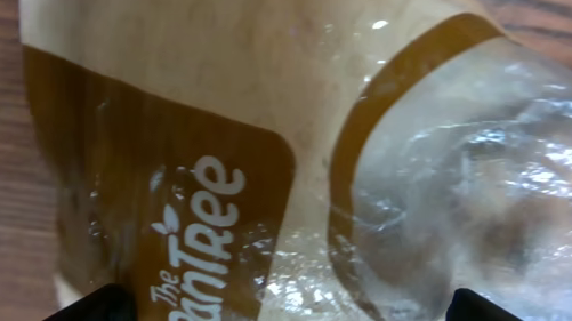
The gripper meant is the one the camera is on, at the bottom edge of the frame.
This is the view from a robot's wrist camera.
[request] left/right + up/down from the gripper axis to the cream-and-brown snack bag @ 190,96
No need to be exact.
[reply] Left: 20 millimetres; up: 53 millimetres
[request] How far does the hand need to go straight ahead to be even with the cream-and-brown snack bag @ 190,96? No need to be exact.
[reply] 7 millimetres
